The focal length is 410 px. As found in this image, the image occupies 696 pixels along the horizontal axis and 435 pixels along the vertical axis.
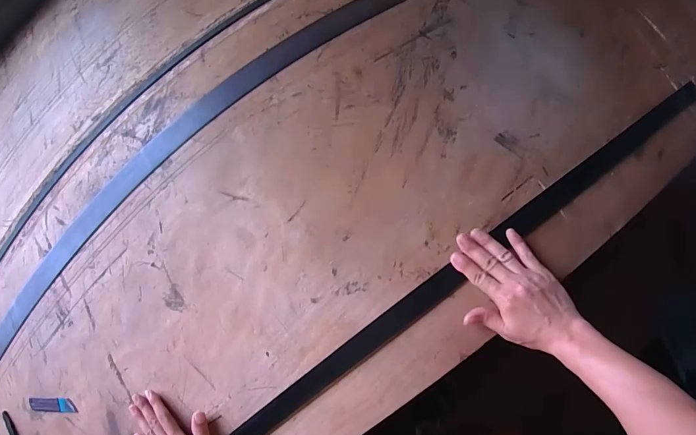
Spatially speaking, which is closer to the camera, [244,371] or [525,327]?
[525,327]

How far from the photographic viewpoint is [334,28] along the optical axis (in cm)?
56.3

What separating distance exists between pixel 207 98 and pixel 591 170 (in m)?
0.559

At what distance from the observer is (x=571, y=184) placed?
0.486m

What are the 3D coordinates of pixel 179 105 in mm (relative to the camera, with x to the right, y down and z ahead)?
(-262, -174, 567)

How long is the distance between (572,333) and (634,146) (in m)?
0.308

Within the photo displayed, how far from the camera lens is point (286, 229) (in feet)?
1.688

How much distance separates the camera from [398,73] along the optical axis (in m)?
0.540

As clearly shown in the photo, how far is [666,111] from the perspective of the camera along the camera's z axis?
48.7cm

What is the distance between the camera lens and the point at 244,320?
1.631ft

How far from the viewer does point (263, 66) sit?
0.563 meters

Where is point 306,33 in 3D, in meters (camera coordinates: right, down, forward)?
(-0.073, -0.278, 0.569)

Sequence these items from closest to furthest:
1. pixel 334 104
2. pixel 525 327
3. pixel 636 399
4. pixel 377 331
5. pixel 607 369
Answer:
pixel 636 399 < pixel 607 369 < pixel 525 327 < pixel 377 331 < pixel 334 104

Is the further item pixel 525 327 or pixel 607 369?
pixel 525 327

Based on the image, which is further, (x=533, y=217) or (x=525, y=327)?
(x=533, y=217)

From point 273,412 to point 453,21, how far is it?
23.80 inches

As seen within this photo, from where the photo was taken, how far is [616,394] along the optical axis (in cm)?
31.0

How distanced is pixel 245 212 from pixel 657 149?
60.4 cm

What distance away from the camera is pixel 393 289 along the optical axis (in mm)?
487

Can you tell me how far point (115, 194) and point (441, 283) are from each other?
496mm

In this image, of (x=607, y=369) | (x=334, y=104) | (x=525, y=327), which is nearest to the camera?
(x=607, y=369)

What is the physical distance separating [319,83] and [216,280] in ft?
0.974

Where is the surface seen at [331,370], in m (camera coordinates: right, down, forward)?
(-0.025, 0.187, 0.478)
